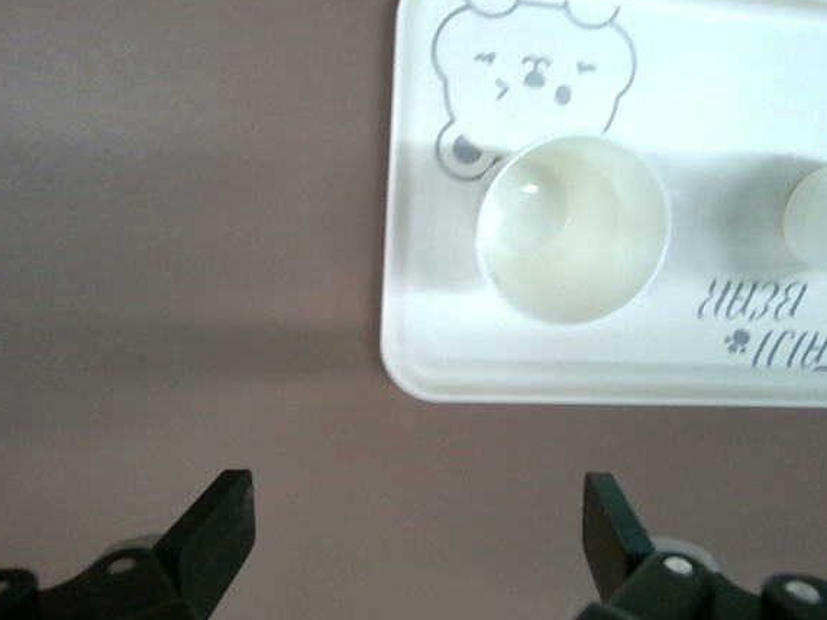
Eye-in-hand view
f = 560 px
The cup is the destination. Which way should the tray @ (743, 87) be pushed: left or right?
left
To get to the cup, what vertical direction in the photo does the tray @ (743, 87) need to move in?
down
